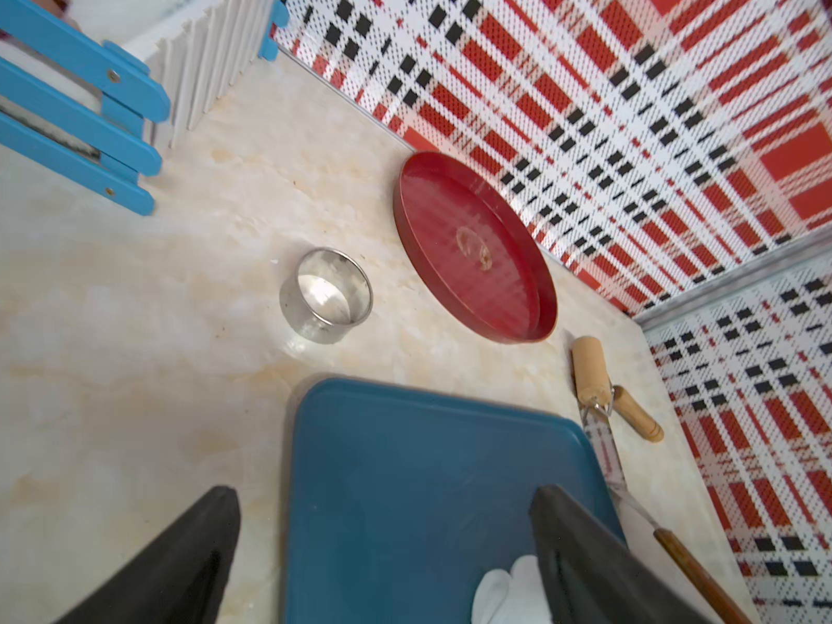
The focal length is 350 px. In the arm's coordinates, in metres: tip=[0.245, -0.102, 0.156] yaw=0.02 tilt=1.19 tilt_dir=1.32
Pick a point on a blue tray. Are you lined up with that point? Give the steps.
Blue tray: pixel (419, 471)
Going straight down, the gripper lands at: (234, 545)
Gap right in the image ≈ 0.131 m
Gap up in the image ≈ 0.051 m
Image right, in the arm's axes = (cos(yaw), sin(yaw)) = (cos(0.02), sin(0.02)) = (1.000, 0.020)
Image up, in the arm's axes = (-sin(yaw), cos(yaw)) = (-0.020, 1.000)
Move = gap right * image right + gap up * image up = 0.131 * (1.000, 0.020) + 0.051 * (-0.020, 1.000) = (0.130, 0.054) m
Goal = tip + move = (0.245, -0.102) + (0.130, 0.054) = (0.375, -0.048) m
Length of the move = sqrt(0.130^2 + 0.054^2) = 0.141 m
Lined up (within 0.02 m)? 0.141 >= 0.02, so no
